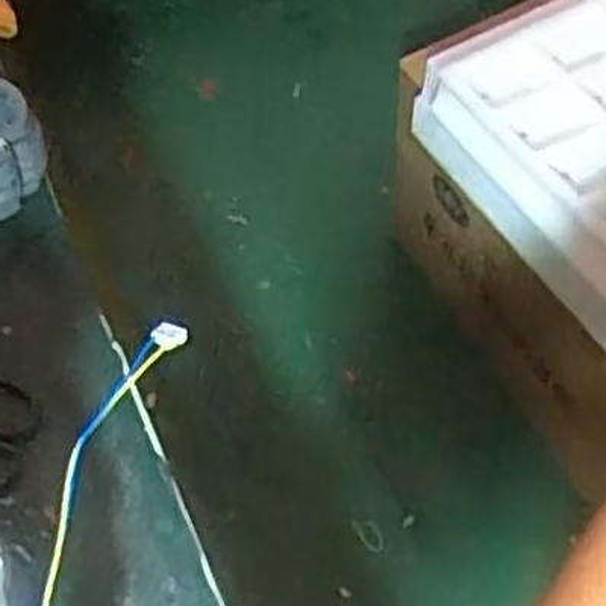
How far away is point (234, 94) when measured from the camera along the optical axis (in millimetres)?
1871

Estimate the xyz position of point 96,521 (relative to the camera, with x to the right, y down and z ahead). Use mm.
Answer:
(-156, 164, 750)

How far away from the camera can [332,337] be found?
1.567m

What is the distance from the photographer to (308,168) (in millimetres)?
1819

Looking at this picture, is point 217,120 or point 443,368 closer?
point 443,368

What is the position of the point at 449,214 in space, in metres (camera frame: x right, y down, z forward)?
(0.215, -0.131, 1.475)

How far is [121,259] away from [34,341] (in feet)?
2.838

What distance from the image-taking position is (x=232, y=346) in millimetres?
1568

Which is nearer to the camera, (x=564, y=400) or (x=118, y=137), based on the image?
(x=564, y=400)

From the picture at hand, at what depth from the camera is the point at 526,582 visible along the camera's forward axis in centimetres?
146.4

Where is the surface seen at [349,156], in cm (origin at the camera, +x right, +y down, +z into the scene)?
(8.5, -26.9, 183.6)

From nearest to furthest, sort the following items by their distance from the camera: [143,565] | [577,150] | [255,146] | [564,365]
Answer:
[143,565]
[577,150]
[564,365]
[255,146]

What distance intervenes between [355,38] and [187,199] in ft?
2.076

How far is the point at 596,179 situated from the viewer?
1044mm

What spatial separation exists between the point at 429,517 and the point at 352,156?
27.09 inches

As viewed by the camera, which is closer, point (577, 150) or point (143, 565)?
point (143, 565)

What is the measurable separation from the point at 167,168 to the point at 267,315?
43.8 centimetres

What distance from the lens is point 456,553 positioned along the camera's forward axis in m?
1.475

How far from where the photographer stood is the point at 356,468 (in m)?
1.482

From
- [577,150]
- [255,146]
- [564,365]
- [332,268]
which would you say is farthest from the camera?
[255,146]

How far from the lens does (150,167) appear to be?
182.9cm

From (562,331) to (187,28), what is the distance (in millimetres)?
1062

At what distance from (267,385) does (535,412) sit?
40.2 centimetres
